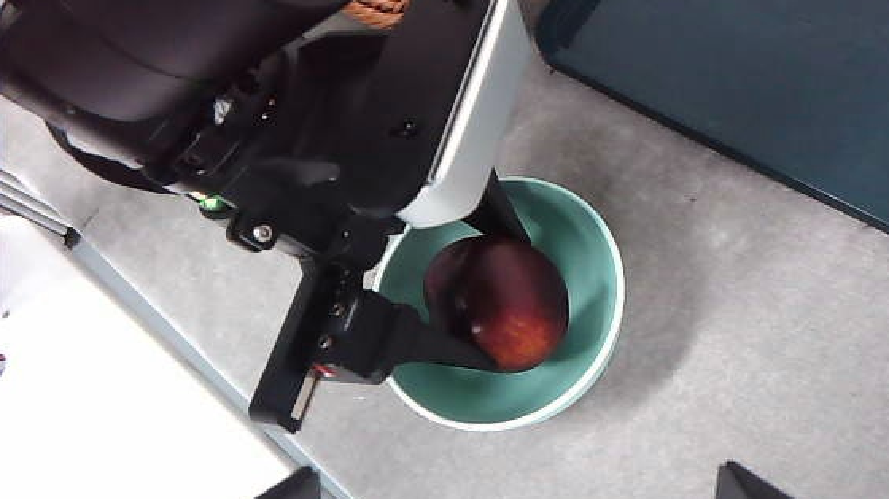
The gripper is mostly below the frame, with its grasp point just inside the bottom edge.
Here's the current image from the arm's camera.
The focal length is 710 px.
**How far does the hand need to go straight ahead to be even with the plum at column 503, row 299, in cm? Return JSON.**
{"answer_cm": 16.3}

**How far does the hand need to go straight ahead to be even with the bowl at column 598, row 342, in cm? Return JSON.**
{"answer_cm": 19.3}

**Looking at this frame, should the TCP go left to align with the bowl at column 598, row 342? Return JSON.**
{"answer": false}

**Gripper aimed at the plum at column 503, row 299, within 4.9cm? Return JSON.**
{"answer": true}

